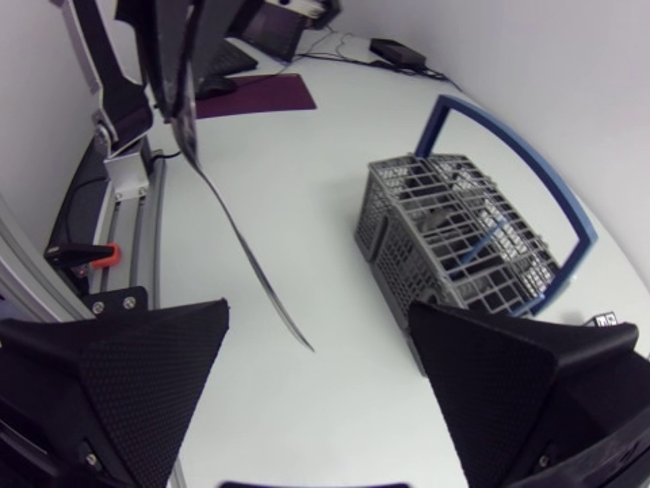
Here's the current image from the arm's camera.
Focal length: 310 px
1. What's the distance from my viewpoint to point (x=205, y=315)? Measure in centimeters.
9.0 centimeters, roughly.
2. Depth of point (x=249, y=95) from the viewer? Measure in centimeters.
Somewhere near 67.9 centimeters.
3. Please report the distance between the lens and point (x=379, y=103). Measure in centimeters.
Somewhere near 71.5 centimeters.
4. How far away from the viewer does point (x=381, y=327) sit? Measure in centimeters.
The depth is 33.4 centimeters.
5. Say which is more distant from the camera: point (x=515, y=434) or point (x=551, y=315).
Point (x=551, y=315) is more distant.
